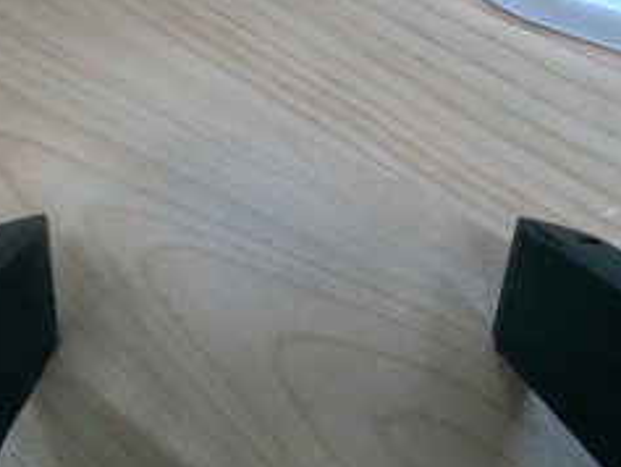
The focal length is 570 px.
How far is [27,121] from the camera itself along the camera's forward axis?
11.5 centimetres

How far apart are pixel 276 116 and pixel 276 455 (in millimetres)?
69

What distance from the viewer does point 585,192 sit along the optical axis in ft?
0.412

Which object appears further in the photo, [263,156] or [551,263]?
[263,156]

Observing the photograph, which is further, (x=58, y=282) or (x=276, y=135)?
(x=276, y=135)

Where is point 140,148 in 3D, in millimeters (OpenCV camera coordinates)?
(-36, -18, 116)

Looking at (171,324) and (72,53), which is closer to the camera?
(171,324)

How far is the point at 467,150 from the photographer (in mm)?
127

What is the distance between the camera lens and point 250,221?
112 millimetres

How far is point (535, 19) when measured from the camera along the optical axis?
0.147m

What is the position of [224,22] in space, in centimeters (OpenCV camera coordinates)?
(-2.1, -5.1, 13.5)

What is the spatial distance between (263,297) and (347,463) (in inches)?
1.22

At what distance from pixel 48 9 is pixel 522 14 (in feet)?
0.380

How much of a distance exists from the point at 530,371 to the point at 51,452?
0.077 meters

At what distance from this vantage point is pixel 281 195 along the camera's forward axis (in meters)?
0.115

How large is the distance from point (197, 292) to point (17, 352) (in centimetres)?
3.7

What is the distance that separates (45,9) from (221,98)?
5.2 centimetres

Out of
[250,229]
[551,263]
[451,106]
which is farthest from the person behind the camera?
[451,106]

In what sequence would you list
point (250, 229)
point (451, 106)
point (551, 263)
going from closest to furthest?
point (551, 263), point (250, 229), point (451, 106)

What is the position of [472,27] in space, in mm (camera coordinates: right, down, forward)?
(38, -50, 144)

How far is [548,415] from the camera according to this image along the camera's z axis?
0.103 meters

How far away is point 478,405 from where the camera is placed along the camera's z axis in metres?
0.102

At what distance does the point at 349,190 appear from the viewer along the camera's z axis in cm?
11.8
